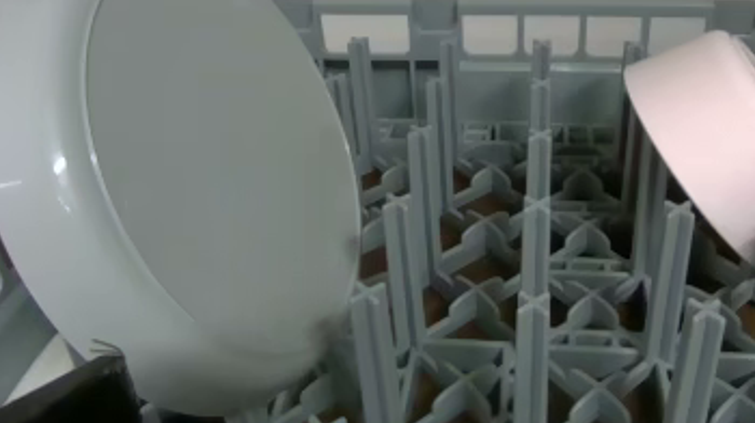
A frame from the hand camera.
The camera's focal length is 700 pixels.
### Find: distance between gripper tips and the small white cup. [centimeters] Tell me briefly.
The fingertips are 22.9 cm from the small white cup.

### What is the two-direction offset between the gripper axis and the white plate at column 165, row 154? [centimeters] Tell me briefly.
You'd move 9.6 cm to the left and 2.5 cm down.

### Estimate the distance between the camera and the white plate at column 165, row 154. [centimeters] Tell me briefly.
It's about 21.9 cm away.

